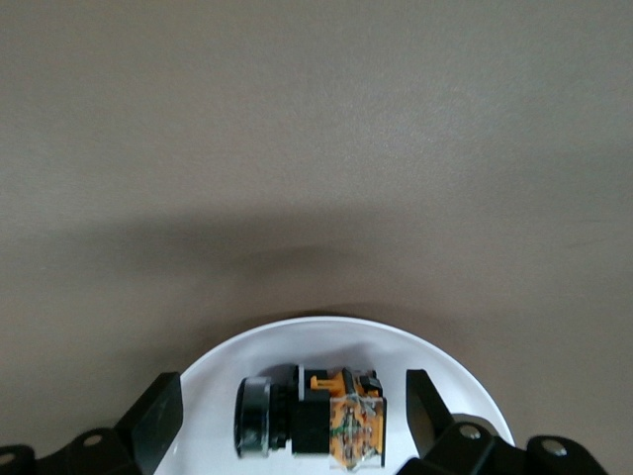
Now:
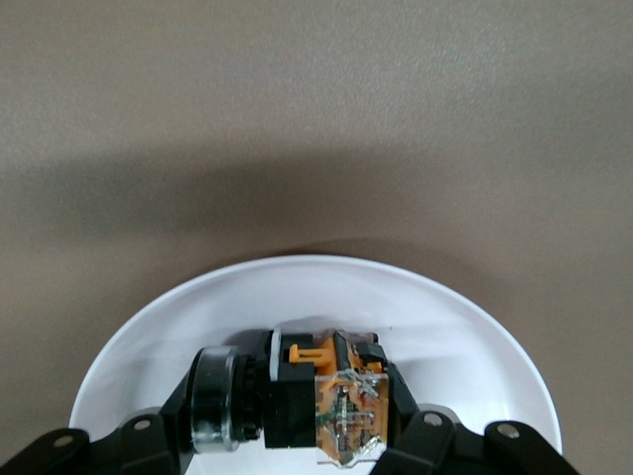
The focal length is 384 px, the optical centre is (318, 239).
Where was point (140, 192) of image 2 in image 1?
[202, 266]
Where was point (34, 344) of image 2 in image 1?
[110, 380]
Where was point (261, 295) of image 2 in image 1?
[288, 344]
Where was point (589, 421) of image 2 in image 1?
hidden
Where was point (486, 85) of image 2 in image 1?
[450, 196]
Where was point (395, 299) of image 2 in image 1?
[388, 349]
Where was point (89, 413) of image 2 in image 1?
hidden
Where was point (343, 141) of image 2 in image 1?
[350, 232]
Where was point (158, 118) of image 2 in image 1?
[219, 215]
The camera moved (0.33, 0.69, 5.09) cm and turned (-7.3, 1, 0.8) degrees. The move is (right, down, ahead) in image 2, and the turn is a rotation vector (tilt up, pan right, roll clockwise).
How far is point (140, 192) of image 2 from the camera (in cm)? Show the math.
Match in image 1: (202, 266)
Lens distortion: small
Corrected for the turn = (202, 266) rotated by (7.3, -1, -0.8) degrees = (195, 219)
Parallax in x = 195 - 140 = 55 px
Pixels from centre = 195 - 318 = -123 px
Depth = (focal length * move right - pixels from centre * move ahead) / parallax = (384 * 0.33 - (-123) * 5.09) / 55 = (126.72 - (-626.07)) / 55 = 752.79 / 55 = 13.7 cm
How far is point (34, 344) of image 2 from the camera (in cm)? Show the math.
Match in image 1: (110, 380)
Lens distortion: small
Corrected for the turn = (110, 380) rotated by (7.3, -1, -0.8) degrees = (111, 331)
Parallax in x = 111 - 34 = 77 px
Pixels from centre = 111 - 318 = -207 px
Depth = (focal length * move right - pixels from centre * move ahead) / parallax = (384 * 0.33 - (-207) * 5.09) / 77 = (126.72 - (-1053.63)) / 77 = 1180.35 / 77 = 15.3 cm
